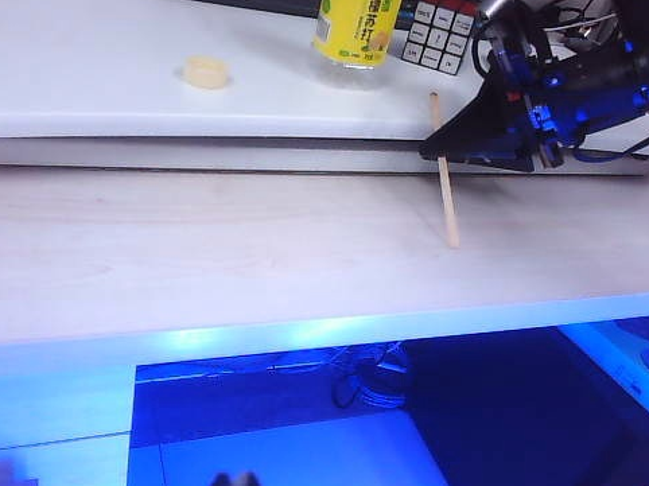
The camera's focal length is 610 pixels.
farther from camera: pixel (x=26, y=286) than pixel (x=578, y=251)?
Nope
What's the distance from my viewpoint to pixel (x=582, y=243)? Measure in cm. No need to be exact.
52 cm
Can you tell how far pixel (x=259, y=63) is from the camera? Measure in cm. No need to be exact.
54 cm
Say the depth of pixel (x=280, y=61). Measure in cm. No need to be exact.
55 cm
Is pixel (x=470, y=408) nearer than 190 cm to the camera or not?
Yep
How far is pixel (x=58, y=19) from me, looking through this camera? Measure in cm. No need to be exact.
51 cm
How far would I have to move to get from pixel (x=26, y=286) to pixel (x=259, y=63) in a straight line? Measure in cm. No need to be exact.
29 cm
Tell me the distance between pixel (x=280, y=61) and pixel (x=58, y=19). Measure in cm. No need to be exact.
19 cm
